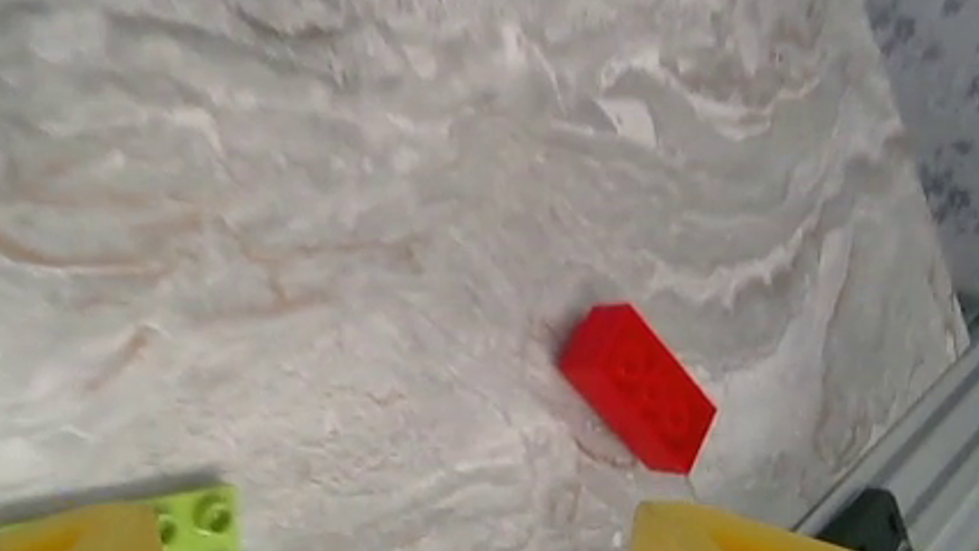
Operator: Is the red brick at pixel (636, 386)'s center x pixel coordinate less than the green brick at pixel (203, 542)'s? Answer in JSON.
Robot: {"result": "no"}
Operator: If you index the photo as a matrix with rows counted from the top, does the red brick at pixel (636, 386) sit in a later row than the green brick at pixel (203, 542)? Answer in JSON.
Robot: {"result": "no"}
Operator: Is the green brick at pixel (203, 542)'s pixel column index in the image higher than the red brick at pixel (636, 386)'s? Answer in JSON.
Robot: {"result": "no"}
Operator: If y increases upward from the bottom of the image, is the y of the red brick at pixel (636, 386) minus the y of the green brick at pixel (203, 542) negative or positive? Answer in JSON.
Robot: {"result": "positive"}
